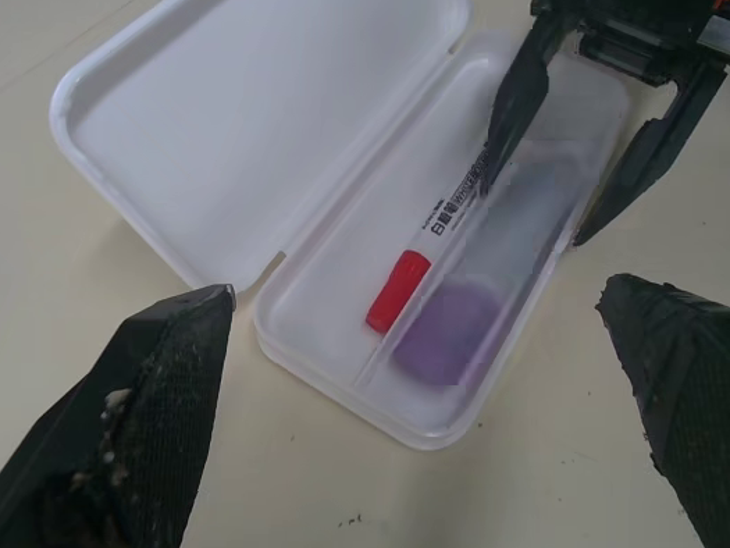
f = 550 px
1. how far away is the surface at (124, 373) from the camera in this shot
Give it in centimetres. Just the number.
6.8
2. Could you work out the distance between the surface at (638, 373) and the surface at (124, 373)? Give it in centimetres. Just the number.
7.8
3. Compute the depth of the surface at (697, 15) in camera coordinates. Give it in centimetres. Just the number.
15.9
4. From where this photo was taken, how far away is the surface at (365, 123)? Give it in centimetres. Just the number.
25.1
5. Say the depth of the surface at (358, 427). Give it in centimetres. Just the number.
19.1
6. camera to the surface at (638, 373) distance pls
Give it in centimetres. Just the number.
9.0
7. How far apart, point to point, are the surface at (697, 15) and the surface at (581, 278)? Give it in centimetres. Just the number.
9.9
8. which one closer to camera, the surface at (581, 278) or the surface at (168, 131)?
surface at (168, 131)
